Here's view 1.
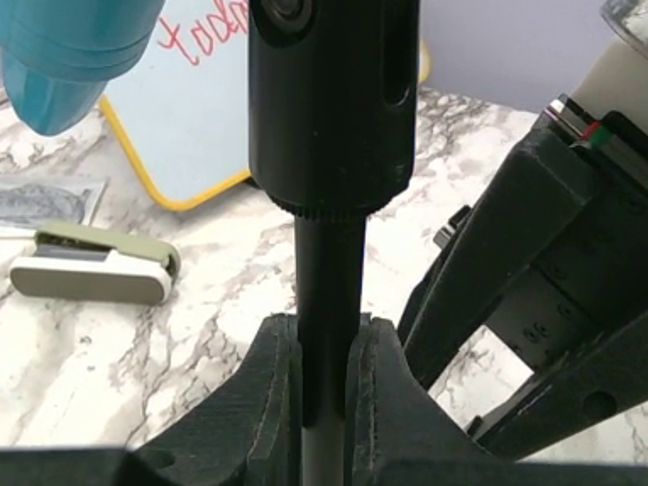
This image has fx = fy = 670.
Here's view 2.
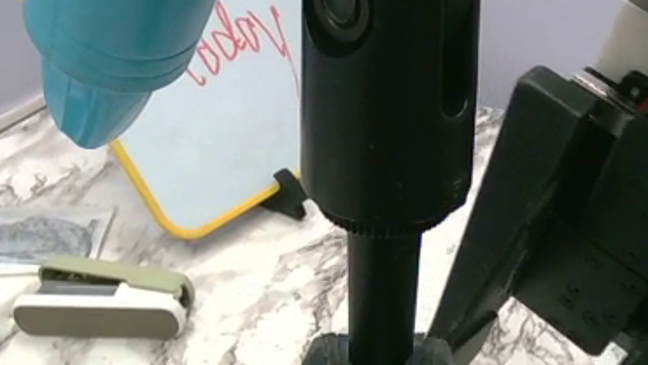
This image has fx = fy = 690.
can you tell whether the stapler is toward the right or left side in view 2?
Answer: left
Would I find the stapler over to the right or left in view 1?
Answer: left
